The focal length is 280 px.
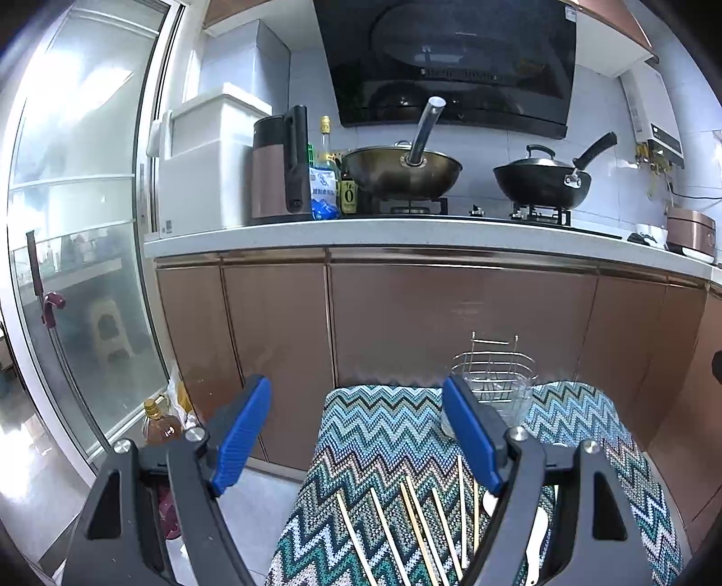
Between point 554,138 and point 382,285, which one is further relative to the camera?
point 554,138

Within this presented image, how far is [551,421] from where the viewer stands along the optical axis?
0.387 meters

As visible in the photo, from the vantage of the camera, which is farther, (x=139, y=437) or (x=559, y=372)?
(x=139, y=437)

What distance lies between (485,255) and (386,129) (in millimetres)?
758

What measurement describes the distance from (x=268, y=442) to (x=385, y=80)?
1.245 meters

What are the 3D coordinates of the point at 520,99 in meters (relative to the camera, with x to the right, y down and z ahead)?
(0.582, -0.728, 0.657)

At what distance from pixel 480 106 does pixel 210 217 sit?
3.127 feet

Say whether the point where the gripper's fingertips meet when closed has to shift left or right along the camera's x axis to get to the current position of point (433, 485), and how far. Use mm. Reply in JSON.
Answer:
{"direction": "right", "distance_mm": 109}

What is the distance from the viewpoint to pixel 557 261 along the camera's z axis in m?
0.424

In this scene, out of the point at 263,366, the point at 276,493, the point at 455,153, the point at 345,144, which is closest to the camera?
the point at 263,366

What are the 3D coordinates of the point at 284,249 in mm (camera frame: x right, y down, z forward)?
(-144, -108, 530)

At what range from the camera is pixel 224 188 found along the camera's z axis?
527 millimetres

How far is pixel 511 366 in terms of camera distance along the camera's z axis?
51.1cm

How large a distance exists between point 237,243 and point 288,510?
79.6cm

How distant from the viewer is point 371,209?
0.929 metres

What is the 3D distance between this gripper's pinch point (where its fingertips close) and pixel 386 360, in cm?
44.5

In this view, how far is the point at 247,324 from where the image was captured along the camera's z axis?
23.92 inches

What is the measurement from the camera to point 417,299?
50.9 centimetres

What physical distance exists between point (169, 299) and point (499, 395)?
2.658ft

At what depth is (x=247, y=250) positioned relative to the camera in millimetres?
549

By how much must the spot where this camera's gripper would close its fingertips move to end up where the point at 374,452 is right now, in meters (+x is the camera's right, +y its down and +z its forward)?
(0.027, 0.201, 0.263)

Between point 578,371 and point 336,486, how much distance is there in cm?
57.5

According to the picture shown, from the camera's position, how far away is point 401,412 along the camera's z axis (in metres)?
0.486

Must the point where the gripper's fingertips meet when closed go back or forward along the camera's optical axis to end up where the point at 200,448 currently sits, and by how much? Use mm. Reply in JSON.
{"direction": "back", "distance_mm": 65}

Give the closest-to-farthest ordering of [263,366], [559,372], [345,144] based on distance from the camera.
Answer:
[559,372]
[263,366]
[345,144]

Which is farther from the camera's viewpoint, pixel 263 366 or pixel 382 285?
pixel 263 366

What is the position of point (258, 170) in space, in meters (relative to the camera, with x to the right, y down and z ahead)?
(-0.222, -0.297, 0.541)
